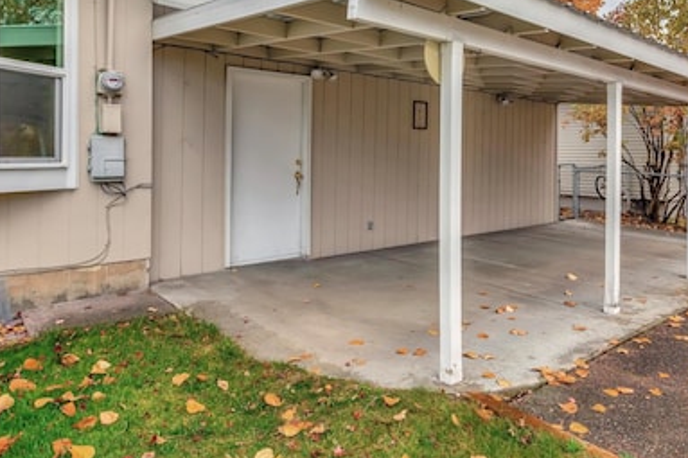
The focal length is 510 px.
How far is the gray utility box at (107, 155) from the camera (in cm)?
411.3
